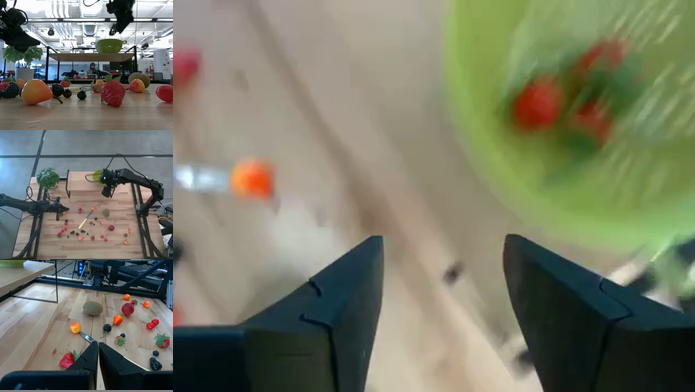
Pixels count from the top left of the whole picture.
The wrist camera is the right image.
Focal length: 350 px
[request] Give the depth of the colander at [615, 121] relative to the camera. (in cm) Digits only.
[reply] 19.9
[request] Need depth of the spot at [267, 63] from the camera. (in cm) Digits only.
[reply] 32.1
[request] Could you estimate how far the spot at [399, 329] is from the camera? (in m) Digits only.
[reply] 0.342
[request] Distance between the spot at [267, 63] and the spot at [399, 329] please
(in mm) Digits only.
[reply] 281
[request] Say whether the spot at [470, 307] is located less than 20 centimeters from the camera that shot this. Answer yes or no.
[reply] no
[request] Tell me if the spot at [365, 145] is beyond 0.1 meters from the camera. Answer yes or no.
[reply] yes
